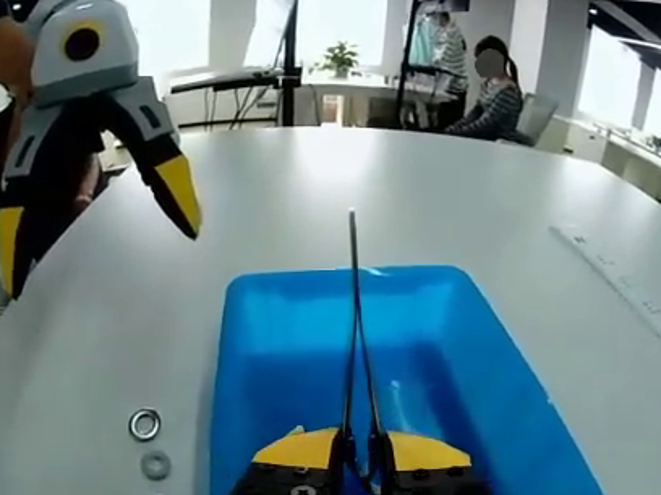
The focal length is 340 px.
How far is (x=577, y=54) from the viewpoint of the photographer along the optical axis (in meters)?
2.85

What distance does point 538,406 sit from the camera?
10.3 centimetres

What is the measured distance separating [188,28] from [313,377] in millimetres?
4334

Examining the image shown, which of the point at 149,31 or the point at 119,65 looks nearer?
the point at 119,65

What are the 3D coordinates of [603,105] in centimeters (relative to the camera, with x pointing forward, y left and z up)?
(329.2, -364.4, 209.1)

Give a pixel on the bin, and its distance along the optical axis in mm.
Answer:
(400,369), 177 mm

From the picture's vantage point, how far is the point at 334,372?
175 mm

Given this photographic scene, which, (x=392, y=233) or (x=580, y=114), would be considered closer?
(x=392, y=233)

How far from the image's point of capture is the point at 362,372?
0.577ft

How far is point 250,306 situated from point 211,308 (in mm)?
73

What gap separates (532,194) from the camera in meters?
0.45

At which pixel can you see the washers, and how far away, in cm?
[149,469], 11.8 cm

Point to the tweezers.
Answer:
(353, 319)

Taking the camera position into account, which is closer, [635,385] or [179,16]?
[635,385]

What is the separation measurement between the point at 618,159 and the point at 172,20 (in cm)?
480.8

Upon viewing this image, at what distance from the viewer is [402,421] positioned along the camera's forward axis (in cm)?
14.9

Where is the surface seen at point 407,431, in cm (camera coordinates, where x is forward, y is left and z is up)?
(14.3, -3.6, -8.8)

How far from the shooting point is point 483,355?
145mm

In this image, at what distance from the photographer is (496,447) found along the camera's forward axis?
121 millimetres
